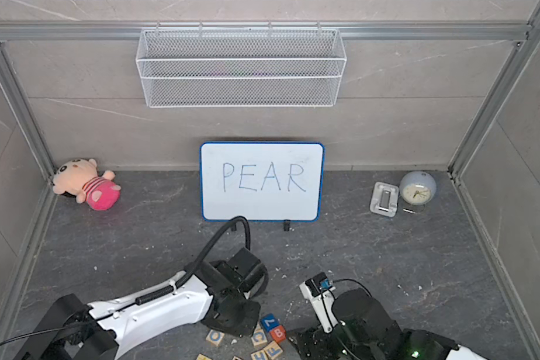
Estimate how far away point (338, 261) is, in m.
1.040
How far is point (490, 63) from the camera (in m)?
1.019
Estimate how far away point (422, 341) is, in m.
0.589
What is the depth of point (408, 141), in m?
1.196
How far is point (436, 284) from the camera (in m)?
1.004
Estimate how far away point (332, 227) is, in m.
1.108
